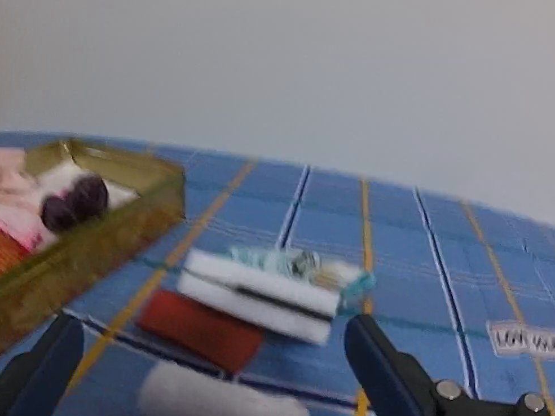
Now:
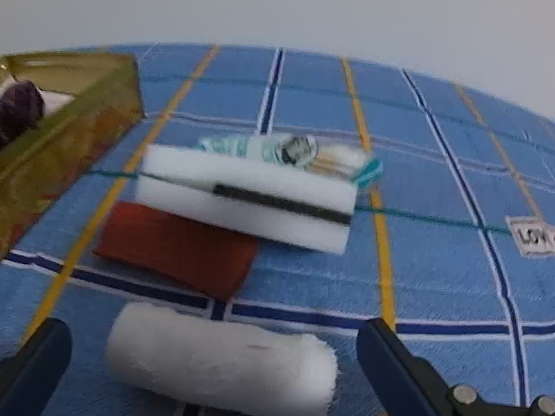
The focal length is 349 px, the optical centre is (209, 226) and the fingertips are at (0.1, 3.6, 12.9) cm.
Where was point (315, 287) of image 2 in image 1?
[304, 371]
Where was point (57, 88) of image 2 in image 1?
[113, 178]
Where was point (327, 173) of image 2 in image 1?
[325, 284]
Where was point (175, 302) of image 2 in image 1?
[195, 369]
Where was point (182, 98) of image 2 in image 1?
[218, 207]
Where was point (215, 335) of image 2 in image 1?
[222, 389]
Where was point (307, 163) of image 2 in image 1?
[311, 275]
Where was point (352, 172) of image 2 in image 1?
[346, 284]
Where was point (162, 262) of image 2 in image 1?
[189, 339]
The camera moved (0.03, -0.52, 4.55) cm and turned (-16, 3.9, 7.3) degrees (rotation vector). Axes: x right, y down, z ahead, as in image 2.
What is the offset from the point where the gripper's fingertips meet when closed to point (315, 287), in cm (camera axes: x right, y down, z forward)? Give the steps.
Same point in image 1: (304, 371)
Lens distortion: too large to triangulate
Depth by eye ≈ 14.3 cm
Right of the camera ≈ 4.5 cm
Down from the camera ≈ 2.6 cm
Offset = (right, down, depth) - fingertips = (4.5, 2.6, 14.3) - (0.1, 3.6, 12.9) = (4.4, -1.0, 1.4) cm
Between the fingers? no
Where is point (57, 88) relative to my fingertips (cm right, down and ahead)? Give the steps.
Same point in image 1: (113, 178)
Lens distortion: too large to triangulate
Depth by eye ≈ 26.5 cm
Right of the camera ≈ -13.2 cm
Down from the camera ≈ -12.0 cm
Offset = (right, down, depth) - fingertips = (-13.2, -12.0, 26.5) - (0.1, 3.6, 12.9) = (-13.3, -15.6, 13.6) cm
Between the fingers? no
